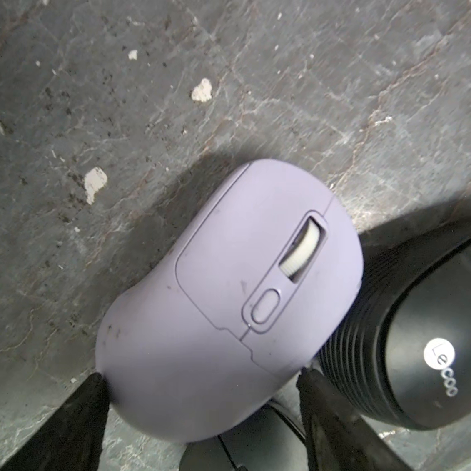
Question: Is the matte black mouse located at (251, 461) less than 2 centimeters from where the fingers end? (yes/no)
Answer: No

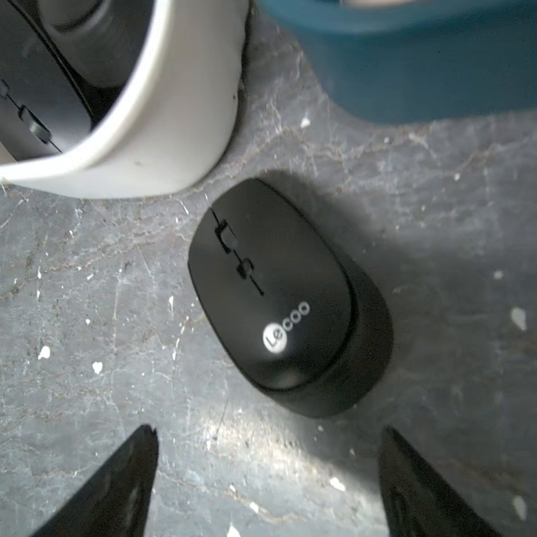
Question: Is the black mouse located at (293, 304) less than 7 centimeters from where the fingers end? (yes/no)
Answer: Yes

